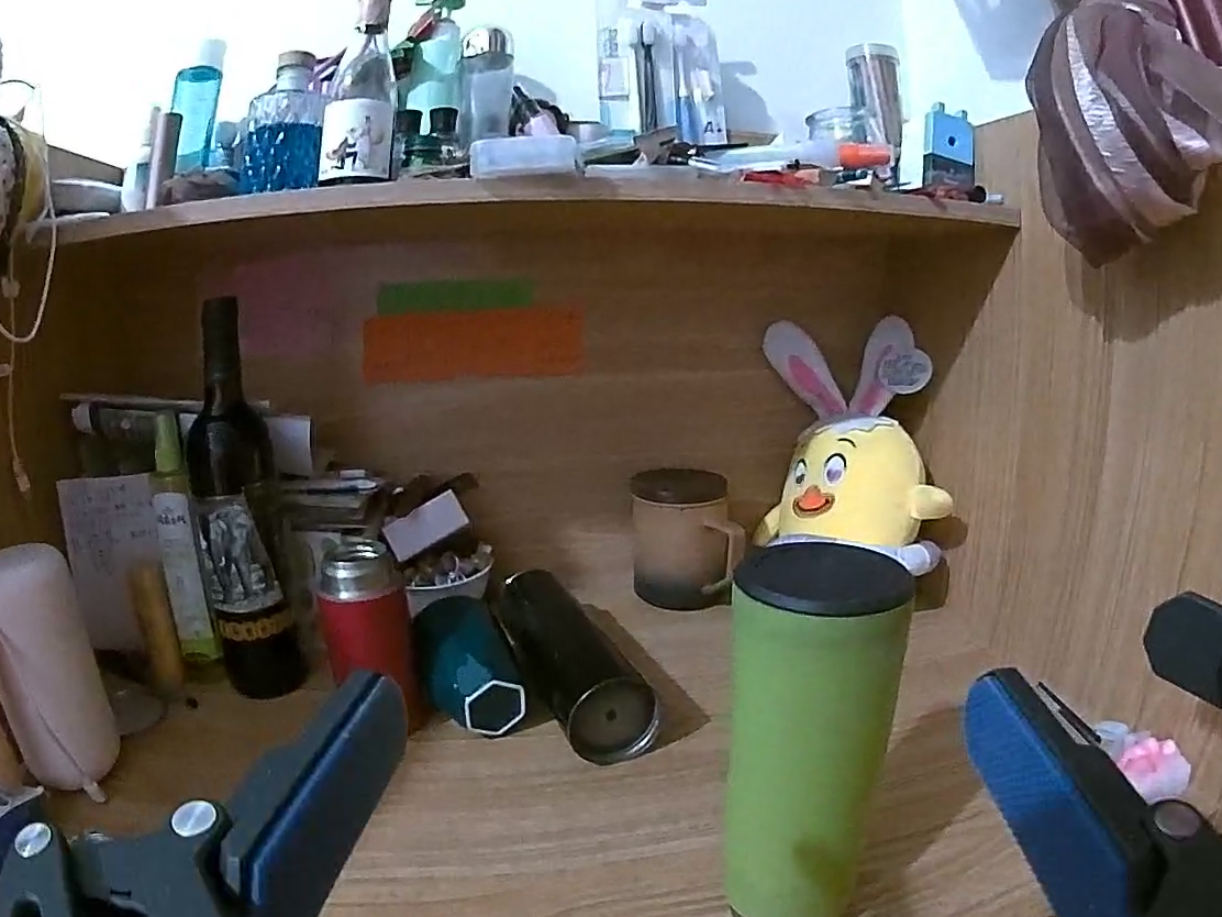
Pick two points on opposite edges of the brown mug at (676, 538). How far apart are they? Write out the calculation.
Actual size ≈ 10.5 cm
Edges: (634, 540), (745, 536)
Apparent size = √((745 − 634)² + (540 − 536)²) = 111 px
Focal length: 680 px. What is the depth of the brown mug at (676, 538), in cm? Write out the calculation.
Depth = focal length × actual size ÷ apparent size = 680 × 10.5 ÷ 111 = 64.3 cm
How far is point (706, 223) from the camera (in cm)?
52.5
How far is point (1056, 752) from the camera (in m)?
0.080
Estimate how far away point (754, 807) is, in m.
0.242
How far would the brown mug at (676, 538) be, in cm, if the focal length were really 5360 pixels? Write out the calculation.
Depth = focal length × actual size ÷ apparent size = 5360 × 10.5 ÷ 111 = 507.0 cm
